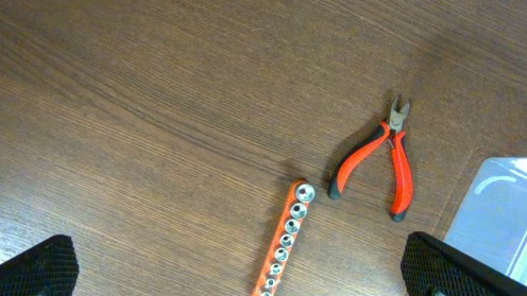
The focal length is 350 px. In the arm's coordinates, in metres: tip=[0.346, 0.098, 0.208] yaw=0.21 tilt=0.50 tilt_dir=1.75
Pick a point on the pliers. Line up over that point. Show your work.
Pliers: at (388, 131)
Going straight down, the gripper lands at: (236, 179)
Error right in the picture ≈ 0.136 m
Error up in the picture ≈ 0.046 m
Picture right, in the arm's axes = (cos(yaw), sin(yaw)) = (cos(0.21), sin(0.21)) = (0.978, 0.208)
Picture up, in the arm's axes = (-sin(yaw), cos(yaw)) = (-0.208, 0.978)
Move = error right × picture right + error up × picture up = 0.136 × (0.978, 0.208) + 0.046 × (-0.208, 0.978) = (0.123, 0.073) m
Target = tip + move = (0.346, 0.098) + (0.123, 0.073) = (0.469, 0.171) m
Distance to move = √(0.123² + 0.073²) = 0.143 m
Lined up already (within 0.02 m)? 0.143 ≥ 0.02, so no
